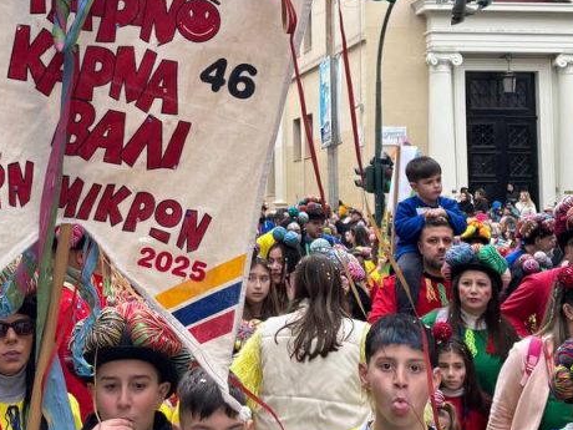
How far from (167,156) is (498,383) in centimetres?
280

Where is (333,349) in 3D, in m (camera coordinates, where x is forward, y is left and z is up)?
(4.69, -0.19, -0.56)

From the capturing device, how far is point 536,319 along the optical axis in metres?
6.29

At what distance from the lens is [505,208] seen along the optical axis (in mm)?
24686

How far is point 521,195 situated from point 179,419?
24780 mm

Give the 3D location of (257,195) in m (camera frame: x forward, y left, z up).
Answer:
(2.91, 0.08, 0.05)

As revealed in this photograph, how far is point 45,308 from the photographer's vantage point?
2497 mm

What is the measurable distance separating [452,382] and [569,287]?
2.37 feet

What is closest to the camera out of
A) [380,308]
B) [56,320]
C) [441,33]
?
[56,320]

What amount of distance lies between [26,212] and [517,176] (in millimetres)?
28148

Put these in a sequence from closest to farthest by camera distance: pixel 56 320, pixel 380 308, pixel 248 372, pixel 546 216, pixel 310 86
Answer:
pixel 56 320 → pixel 248 372 → pixel 380 308 → pixel 546 216 → pixel 310 86

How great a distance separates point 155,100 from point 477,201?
906 inches

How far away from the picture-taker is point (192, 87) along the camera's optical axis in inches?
112

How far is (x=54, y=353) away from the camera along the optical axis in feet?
8.28

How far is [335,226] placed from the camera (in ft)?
55.1

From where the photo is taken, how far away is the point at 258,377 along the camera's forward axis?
15.6ft

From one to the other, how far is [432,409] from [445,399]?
1.69 m

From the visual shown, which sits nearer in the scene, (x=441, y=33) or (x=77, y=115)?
(x=77, y=115)

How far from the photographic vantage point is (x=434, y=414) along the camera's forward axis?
141 inches

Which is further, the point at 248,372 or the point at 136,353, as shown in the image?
the point at 248,372

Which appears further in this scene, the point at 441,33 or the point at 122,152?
the point at 441,33

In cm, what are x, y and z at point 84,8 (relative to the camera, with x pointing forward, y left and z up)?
(261, 49, 50)

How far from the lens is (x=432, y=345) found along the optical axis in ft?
17.8
